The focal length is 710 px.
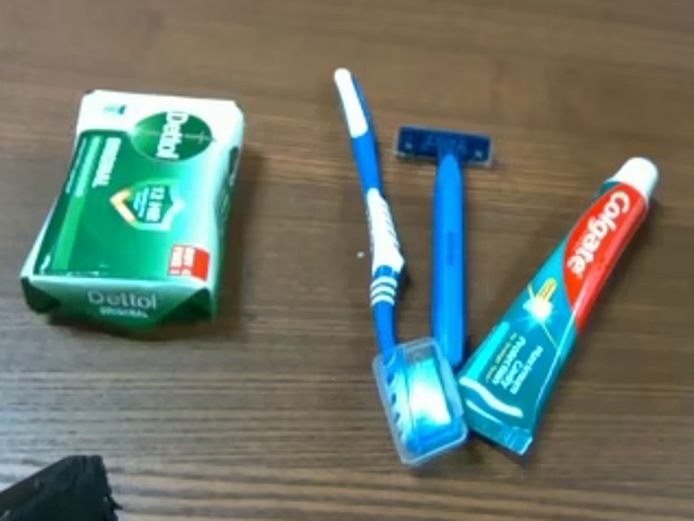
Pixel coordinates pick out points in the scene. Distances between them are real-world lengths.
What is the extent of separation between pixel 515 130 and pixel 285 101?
0.343ft

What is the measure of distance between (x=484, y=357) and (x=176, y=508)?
0.104m

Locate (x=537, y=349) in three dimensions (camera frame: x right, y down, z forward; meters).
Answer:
(0.065, 0.030, 0.236)

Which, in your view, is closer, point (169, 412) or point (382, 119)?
point (169, 412)

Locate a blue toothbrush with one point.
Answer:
(384, 261)

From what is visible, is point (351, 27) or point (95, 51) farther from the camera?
point (351, 27)

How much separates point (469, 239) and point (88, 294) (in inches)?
5.38

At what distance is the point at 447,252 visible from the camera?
261mm

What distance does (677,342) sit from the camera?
0.256 metres

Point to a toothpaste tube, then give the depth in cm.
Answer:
(563,303), 24.5 cm

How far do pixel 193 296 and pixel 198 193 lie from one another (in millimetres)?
37

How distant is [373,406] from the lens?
0.769 feet

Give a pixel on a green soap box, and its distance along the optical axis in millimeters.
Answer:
[136,206], 242 millimeters

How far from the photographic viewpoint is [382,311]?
248 millimetres

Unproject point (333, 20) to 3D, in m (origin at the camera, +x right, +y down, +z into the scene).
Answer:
(-0.006, -0.120, 0.358)

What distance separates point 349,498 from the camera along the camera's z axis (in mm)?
217

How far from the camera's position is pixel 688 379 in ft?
0.810

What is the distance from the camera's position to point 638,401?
0.788 feet

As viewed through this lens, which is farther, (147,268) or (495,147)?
(495,147)

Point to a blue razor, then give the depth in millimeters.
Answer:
(447, 217), 271 millimeters

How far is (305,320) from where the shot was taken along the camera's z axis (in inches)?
9.94
